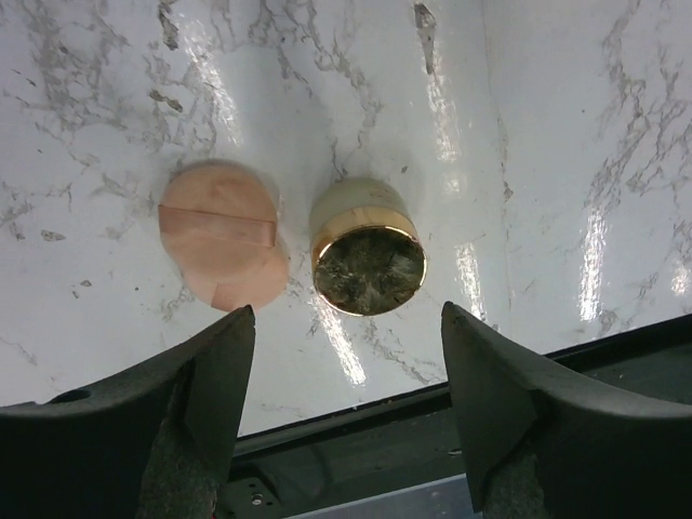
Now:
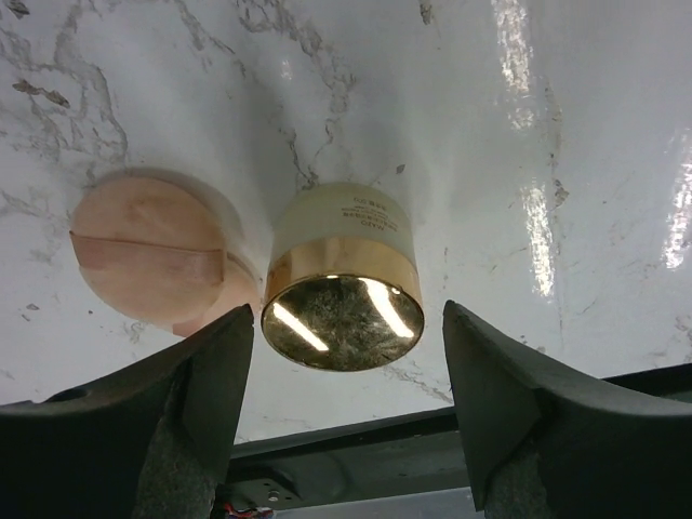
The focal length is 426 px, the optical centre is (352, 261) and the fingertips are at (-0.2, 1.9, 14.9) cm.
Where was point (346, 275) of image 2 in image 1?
[380, 226]
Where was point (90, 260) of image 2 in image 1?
[174, 227]
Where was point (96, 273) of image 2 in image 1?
[177, 238]
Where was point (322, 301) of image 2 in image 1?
[361, 247]
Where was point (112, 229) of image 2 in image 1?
[197, 203]
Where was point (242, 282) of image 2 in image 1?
[280, 257]
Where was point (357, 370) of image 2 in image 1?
[374, 314]
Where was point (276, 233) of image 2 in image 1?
[312, 215]
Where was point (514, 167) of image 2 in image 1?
[478, 171]
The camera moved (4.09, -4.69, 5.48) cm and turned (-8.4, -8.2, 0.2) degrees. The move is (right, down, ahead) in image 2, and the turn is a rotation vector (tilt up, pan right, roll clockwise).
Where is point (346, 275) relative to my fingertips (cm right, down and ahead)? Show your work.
Same point in image 1: (380, 226)
Lens distortion: small
Corrected for the turn = (380, 226) rotated by (8.4, 8.2, -0.2) degrees = (444, 160)
Parallax in y = 160 - 275 = -115 px
Pixels from centre = 160 - 261 = -101 px
Depth = (focal length * move down - pixels from centre * move ahead) / parallax = (426 * (-4.69) - (-101) * 5.48) / (-115) = (-1997.94 - (-553.48)) / (-115) = -1444.46 / (-115) = 12.6 cm
Right of the camera = (x - centre x) * depth / focal length = (346 - 352) * 12.6 / 426 = -0.2 cm
Down from the camera = (y - centre y) * depth / focal length = (275 - 261) * 12.6 / 426 = 0.4 cm
Offset = (right, down, depth) - fingertips = (-0.2, 0.4, 12.6) - (-0.2, 1.9, 14.9) = (0.0, -1.5, -2.3) cm
Between the fingers? no
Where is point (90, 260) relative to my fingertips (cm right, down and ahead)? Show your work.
Same point in image 1: (174, 227)
Lens distortion: small
Corrected for the turn = (174, 227) rotated by (8.4, 8.2, -0.2) degrees = (239, 167)
Parallax in x = 239 - 90 = 149 px
Pixels from centre = 239 - 352 = -113 px
Depth = (focal length * move right - pixels from centre * move ahead) / parallax = (426 * 4.09 - (-113) * 5.48) / 149 = (1742.34 - (-619.24)) / 149 = 2361.58 / 149 = 15.8 cm
Right of the camera = (x - centre x) * depth / focal length = (90 - 352) * 15.8 / 426 = -9.7 cm
Down from the camera = (y - centre y) * depth / focal length = (260 - 261) * 15.8 / 426 = 0.0 cm
Offset = (right, down, depth) - fingertips = (-9.7, 0.0, 15.8) - (-0.2, 1.9, 14.9) = (-9.5, -1.9, 0.9) cm
Between the fingers? no
